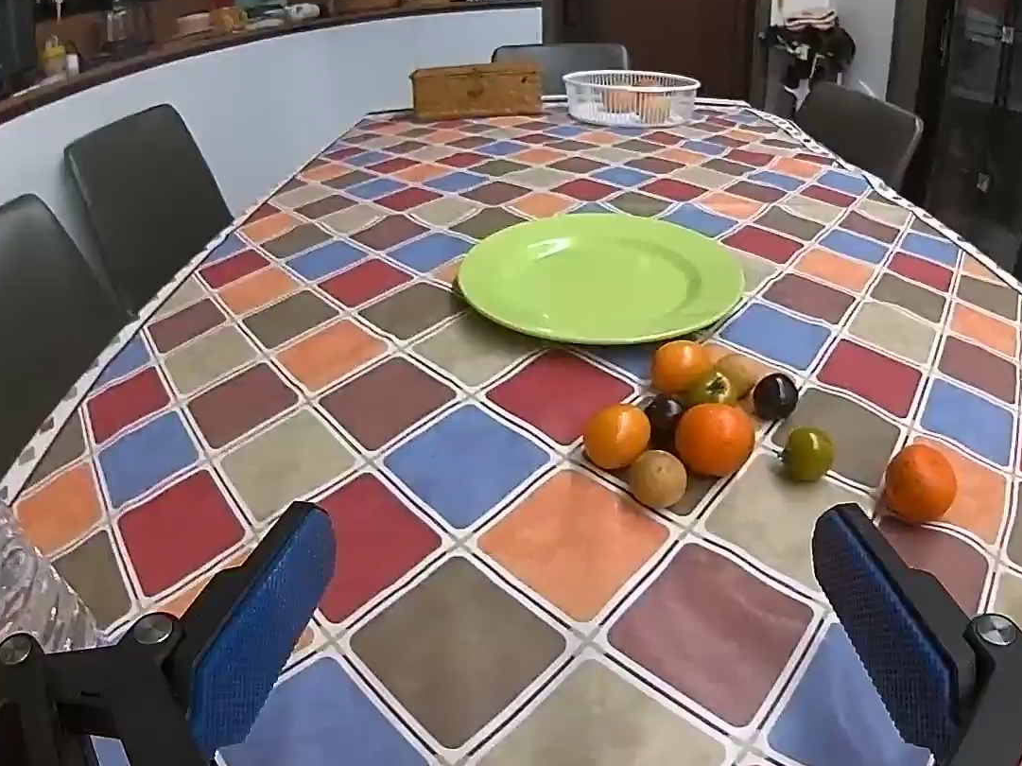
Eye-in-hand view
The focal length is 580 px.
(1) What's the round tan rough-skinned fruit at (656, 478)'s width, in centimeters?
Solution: 2.7 centimeters
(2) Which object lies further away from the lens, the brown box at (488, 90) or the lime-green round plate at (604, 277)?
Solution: the brown box
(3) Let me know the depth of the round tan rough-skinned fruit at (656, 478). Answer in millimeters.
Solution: 262 millimeters
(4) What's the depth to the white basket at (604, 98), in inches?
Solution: 37.5 inches
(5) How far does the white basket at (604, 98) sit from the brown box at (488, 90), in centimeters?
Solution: 24.7 centimeters
